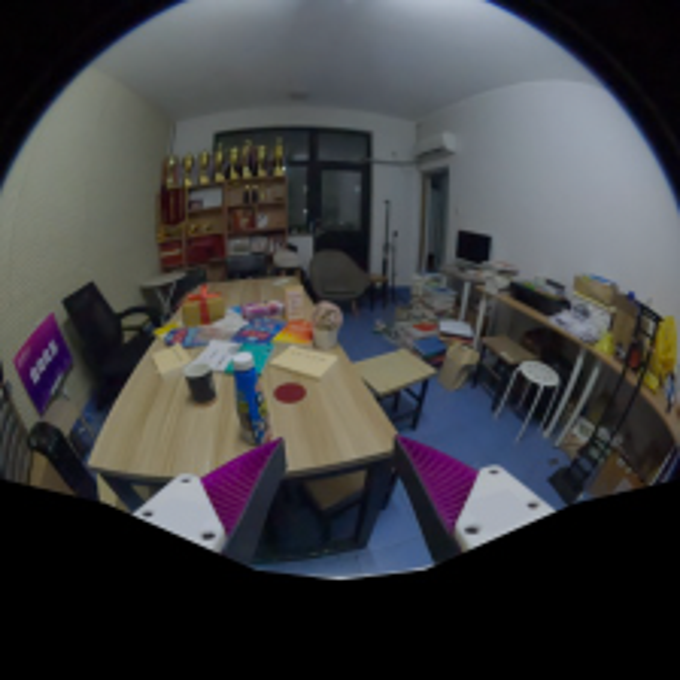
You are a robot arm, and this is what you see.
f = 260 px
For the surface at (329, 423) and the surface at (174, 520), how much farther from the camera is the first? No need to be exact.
0.6 m.
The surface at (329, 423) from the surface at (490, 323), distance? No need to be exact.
2.6 m.
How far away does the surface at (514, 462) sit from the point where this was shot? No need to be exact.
1.3 m.
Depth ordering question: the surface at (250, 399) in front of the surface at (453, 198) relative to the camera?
Yes.
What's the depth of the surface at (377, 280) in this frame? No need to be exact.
3.7 m.
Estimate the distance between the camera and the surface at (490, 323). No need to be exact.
2.6 m.
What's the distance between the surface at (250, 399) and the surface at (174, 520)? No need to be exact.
0.5 m.
